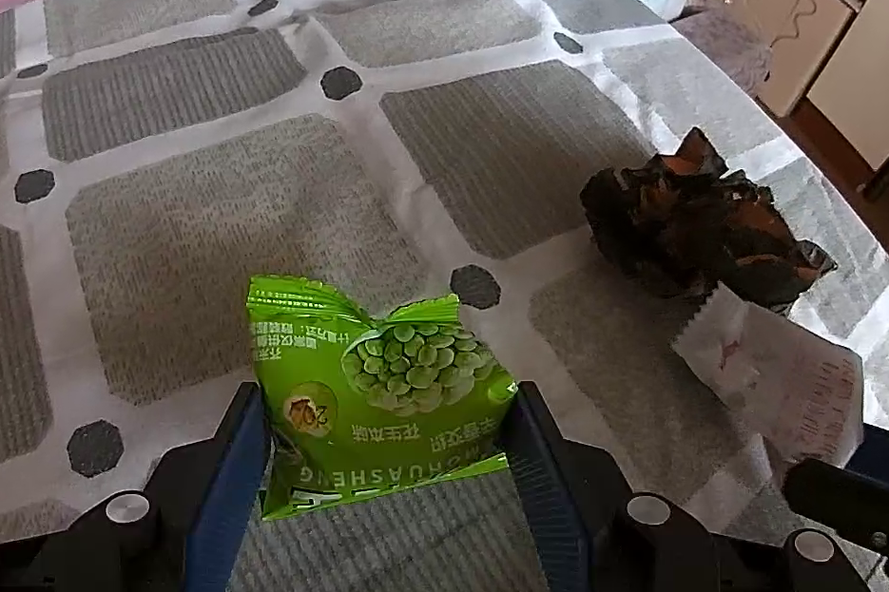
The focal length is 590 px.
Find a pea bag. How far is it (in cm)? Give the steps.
Position in the image: (376, 393)
Edge pixels: (264, 397), (511, 378)
Size in pixels = sqrt((511 - 264)^2 + (397 - 378)^2) = 248 px
Actual size ≈ 5.0 cm
Depth = focal length * actual size / size in pixels = 590 * 5.0 / 248 = 11.9 cm
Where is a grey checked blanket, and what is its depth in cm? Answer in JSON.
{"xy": [214, 232], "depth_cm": 18.5}
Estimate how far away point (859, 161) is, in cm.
113.9
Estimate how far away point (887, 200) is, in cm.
117.0
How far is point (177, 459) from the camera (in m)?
0.091
